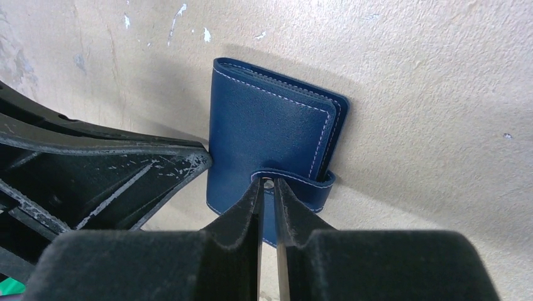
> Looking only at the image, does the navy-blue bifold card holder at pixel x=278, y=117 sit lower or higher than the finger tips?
The navy-blue bifold card holder at pixel x=278, y=117 is higher in the image.
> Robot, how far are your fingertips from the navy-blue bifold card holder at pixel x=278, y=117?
About 3.6 cm from the navy-blue bifold card holder at pixel x=278, y=117.
